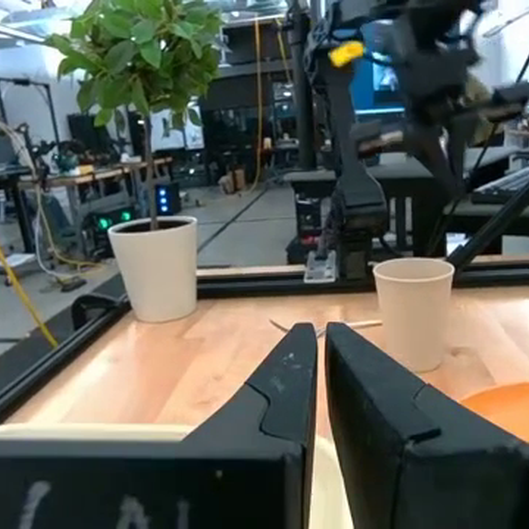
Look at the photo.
Compute the lateral displacement of the cup at (413,328) from the center of the fingertips. Round it.
=> Right: 14 centimetres.
Is the cup at (413,328) still farther away than 23 centimetres along the line the tool tip is pointing? Reply YES or NO.
=> YES.
